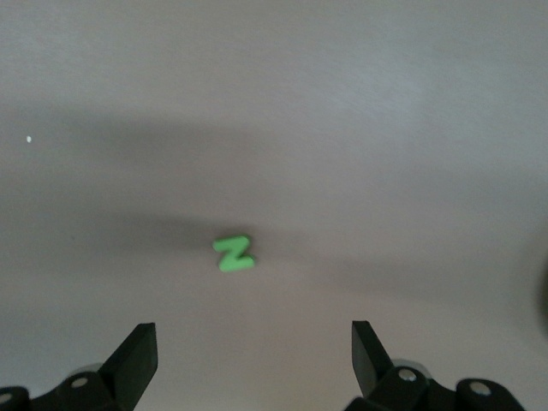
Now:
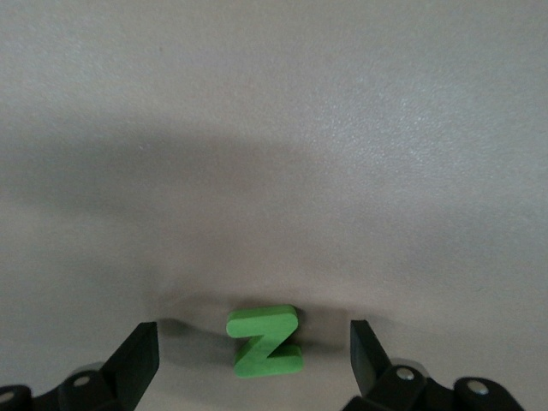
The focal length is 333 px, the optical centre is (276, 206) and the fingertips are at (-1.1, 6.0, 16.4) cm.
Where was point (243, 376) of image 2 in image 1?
[224, 269]
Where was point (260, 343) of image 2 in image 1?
[231, 252]
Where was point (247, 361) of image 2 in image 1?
[224, 262]
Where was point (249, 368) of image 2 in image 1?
[225, 266]
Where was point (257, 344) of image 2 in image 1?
[229, 253]
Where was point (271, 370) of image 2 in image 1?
[238, 265]
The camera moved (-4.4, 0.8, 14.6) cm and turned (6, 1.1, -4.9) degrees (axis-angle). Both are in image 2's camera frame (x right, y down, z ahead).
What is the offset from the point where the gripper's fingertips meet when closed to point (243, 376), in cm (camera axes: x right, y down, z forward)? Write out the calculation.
Same point in image 1: (224, 269)
Lens distortion: small
Corrected for the turn = (224, 269) rotated by (-6, -1.1, 4.9) degrees = (209, 301)
Disparity in y = 301 - 376 = -75 px
Pixels from centre = 301 - 206 = 95 px
Depth = (focal length × move down - pixels from centre × move ahead) / disparity = (333 × 0.8 - 95 × 14.6) / (-75) = (266.4 - 1387) / (-75) = -1120.6 / (-75) = 14.9 cm
Right of the camera = (x - centre x) × depth / focal length = (243 - 276) × 14.9 / 333 = -1.5 cm
Down from the camera = (y - centre y) × depth / focal length = (376 - 206) × 14.9 / 333 = 7.6 cm
From the fingertips = (right, down, depth) - fingertips = (-1.5, 7.6, 14.9) - (-1.1, 6.0, 16.4) = (-0.4, 1.6, -1.5) cm
If I closed now, would that point be between the fingertips? maybe
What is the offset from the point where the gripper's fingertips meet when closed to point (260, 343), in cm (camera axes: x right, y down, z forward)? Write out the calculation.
Same point in image 1: (231, 252)
Lens distortion: small
Corrected for the turn = (231, 252) rotated by (-6, -1.1, 4.9) degrees = (218, 284)
Disparity in y = 284 - 343 = -59 px
Pixels from centre = 284 - 206 = 78 px
Depth = (focal length × move down - pixels from centre × move ahead) / disparity = (333 × 0.8 - 78 × 14.6) / (-59) = (266.4 - 1138.8) / (-59) = -872.4 / (-59) = 14.8 cm
Right of the camera = (x - centre x) × depth / focal length = (260 - 276) × 14.8 / 333 = -0.7 cm
Down from the camera = (y - centre y) × depth / focal length = (343 - 206) × 14.8 / 333 = 6.1 cm
From the fingertips = (right, down, depth) - fingertips = (-0.7, 6.1, 14.8) - (-1.1, 6.0, 16.4) = (0.4, 0.1, -1.6) cm
If I closed now, would that point be between the fingertips? yes
